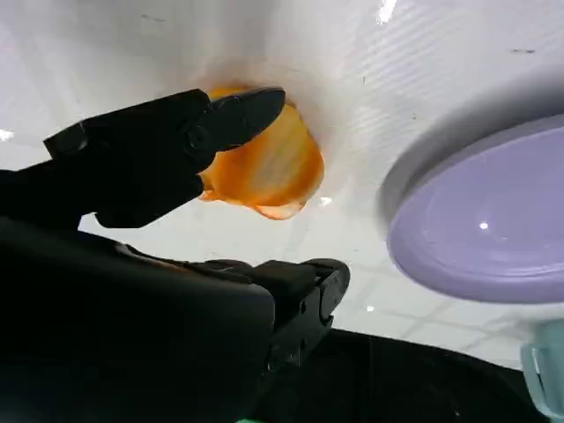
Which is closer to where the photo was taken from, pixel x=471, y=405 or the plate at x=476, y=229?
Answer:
Looks like the plate at x=476, y=229.
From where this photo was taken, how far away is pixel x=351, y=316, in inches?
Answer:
Somewhere near 17.1in.
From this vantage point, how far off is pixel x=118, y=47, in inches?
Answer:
The camera is 7.2in from pixel x=118, y=47.
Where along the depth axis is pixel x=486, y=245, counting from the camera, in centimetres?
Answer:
It's about 26.2cm away.
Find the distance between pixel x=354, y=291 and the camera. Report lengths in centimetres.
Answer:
It's roughly 37.4cm from the lens.
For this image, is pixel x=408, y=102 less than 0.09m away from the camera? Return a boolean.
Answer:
False
